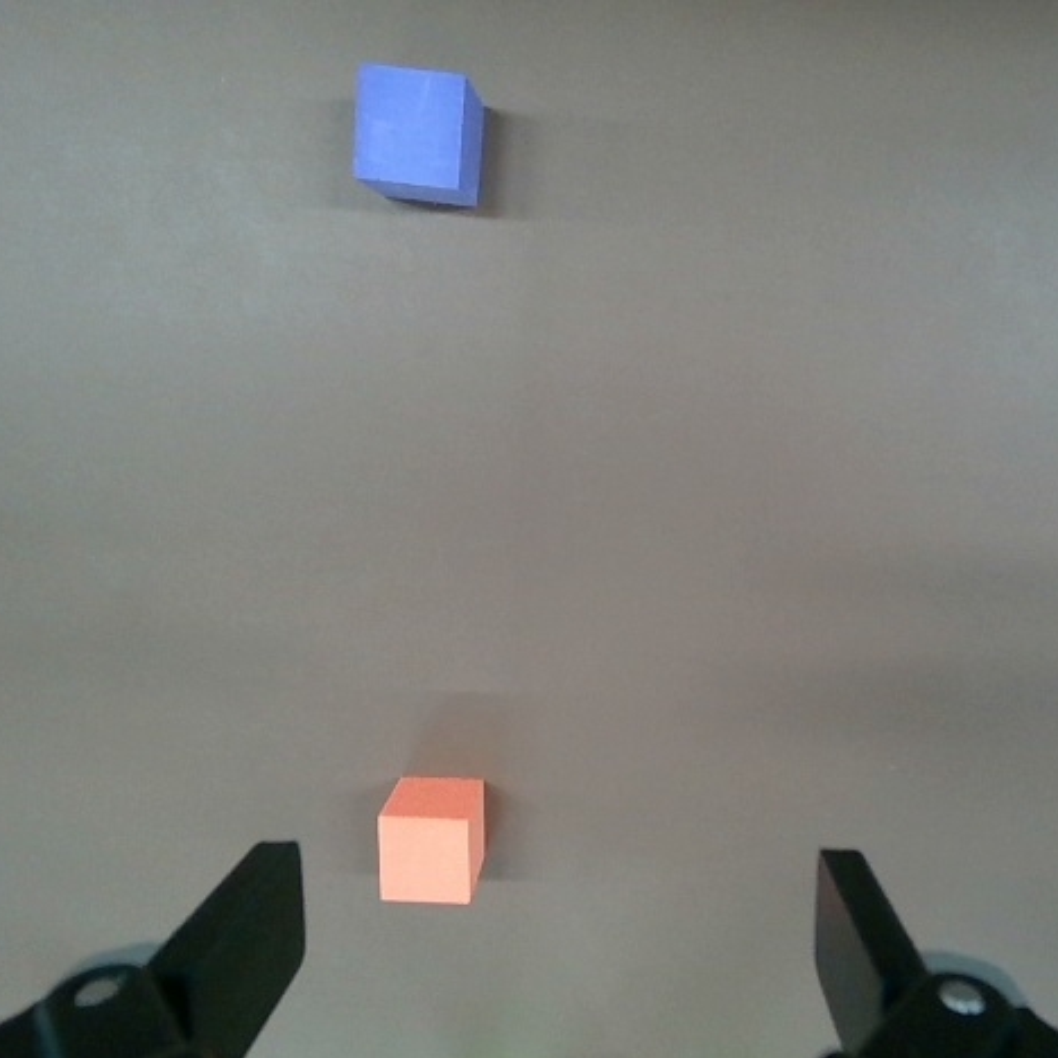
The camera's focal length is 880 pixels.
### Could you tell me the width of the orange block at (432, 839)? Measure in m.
Probably around 0.074 metres.

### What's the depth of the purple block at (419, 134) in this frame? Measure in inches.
I'd estimate 19.0 inches.

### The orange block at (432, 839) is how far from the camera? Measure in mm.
About 579 millimetres.

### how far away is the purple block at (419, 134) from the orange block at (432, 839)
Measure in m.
Around 0.434 metres.

